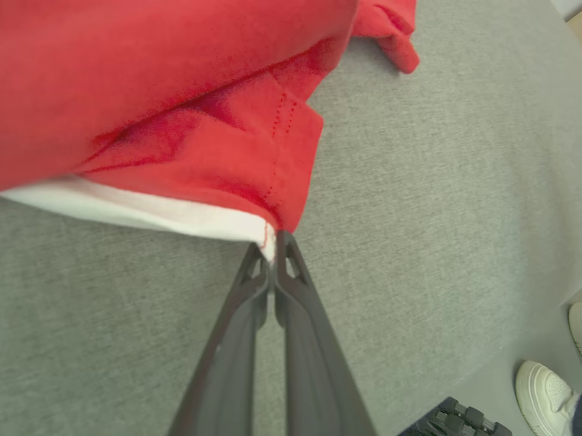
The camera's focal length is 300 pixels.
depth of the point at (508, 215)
About 0.195 m from the camera.

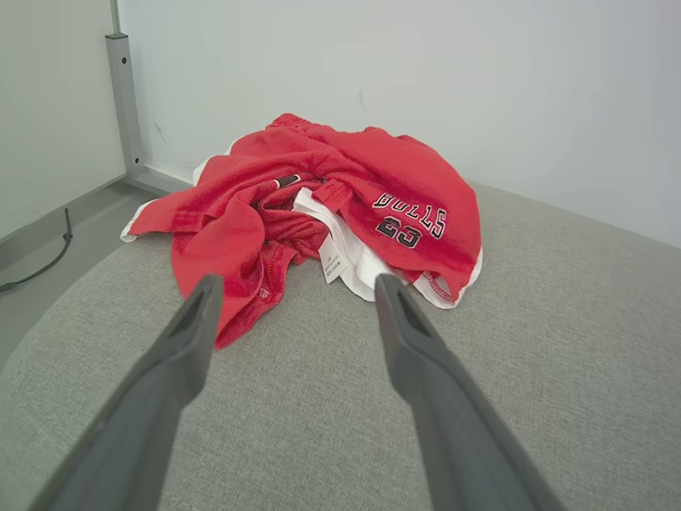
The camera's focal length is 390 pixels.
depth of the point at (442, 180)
About 0.312 m from the camera.

